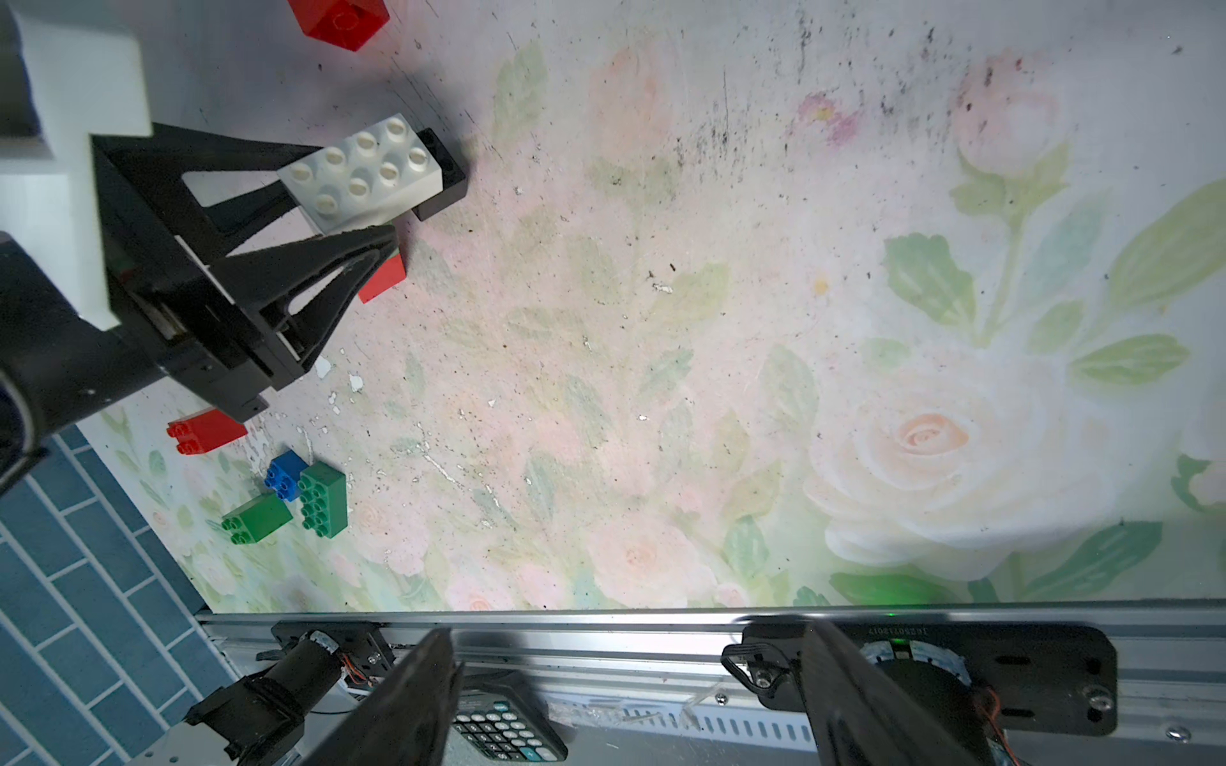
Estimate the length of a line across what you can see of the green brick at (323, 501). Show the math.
Real size ≈ 6.8 cm
Opposite edges: (320, 463), (326, 537)
Size in the image = sqrt((326 - 320)^2 + (537 - 463)^2) = 74 px
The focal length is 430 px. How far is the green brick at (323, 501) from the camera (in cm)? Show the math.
Distance = focal length * real size / size in the image = 430 * 6.8 / 74 = 39.5 cm
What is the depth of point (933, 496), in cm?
24.1
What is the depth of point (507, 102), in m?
0.237
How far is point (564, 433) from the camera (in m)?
0.306
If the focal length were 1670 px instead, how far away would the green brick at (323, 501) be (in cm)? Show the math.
Distance = focal length * real size / size in the image = 1670 * 6.8 / 74 = 153.5 cm
